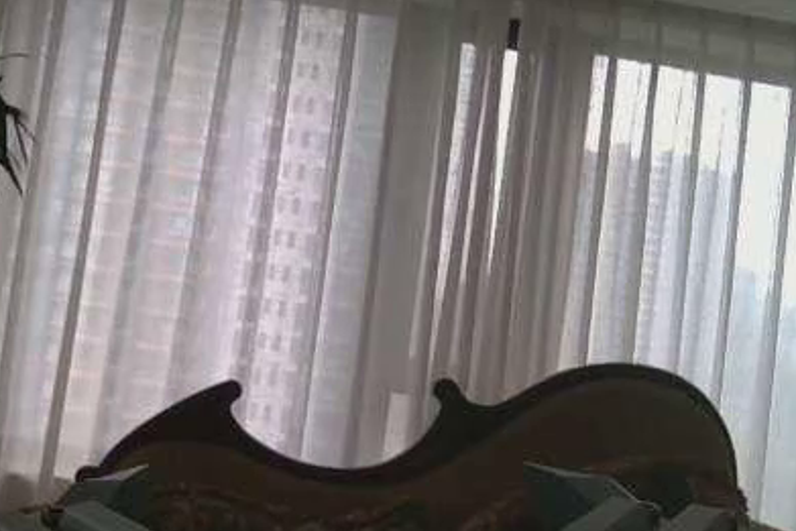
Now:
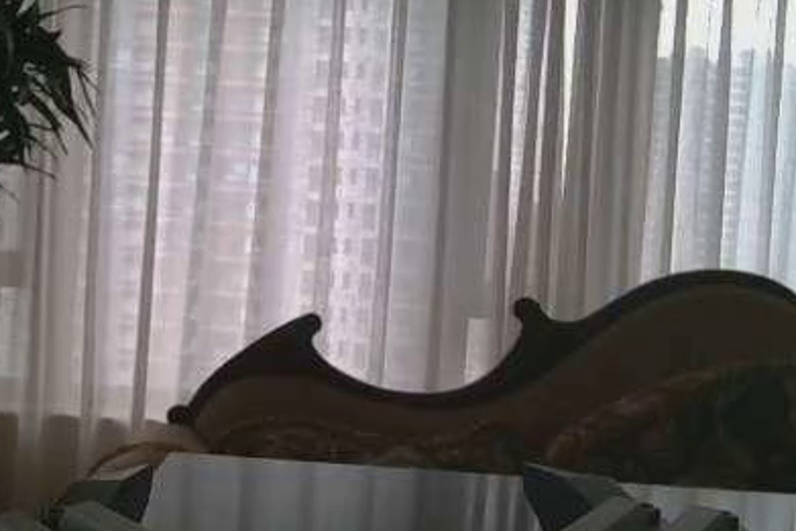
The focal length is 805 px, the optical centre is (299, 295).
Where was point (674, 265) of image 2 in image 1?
[591, 355]
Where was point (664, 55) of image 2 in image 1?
[590, 151]
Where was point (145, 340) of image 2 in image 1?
[62, 393]
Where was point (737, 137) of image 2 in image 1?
[654, 236]
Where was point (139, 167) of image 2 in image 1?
[75, 214]
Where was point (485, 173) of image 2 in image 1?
[415, 252]
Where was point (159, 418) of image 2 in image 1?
[69, 476]
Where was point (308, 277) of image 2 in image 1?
[237, 338]
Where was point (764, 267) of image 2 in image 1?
[674, 364]
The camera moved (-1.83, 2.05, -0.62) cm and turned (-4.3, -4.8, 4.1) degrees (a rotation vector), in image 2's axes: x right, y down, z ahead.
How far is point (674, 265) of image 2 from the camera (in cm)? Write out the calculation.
In image 1: (591, 355)
Lens distortion: small
Corrected for the turn = (591, 355) rotated by (4.3, 4.8, -4.1) degrees = (671, 271)
Parallax in y = 271 − 265 = 6 px, too small to triangulate
Depth by eye ≈ 261.4 cm
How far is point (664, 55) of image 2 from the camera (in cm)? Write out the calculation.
In image 1: (590, 151)
Lens distortion: small
Corrected for the turn = (590, 151) rotated by (4.3, 4.8, -4.1) degrees = (661, 57)
Parallax in x = 661 − 664 = -3 px, too small to triangulate
Depth by eye ≈ 264.7 cm
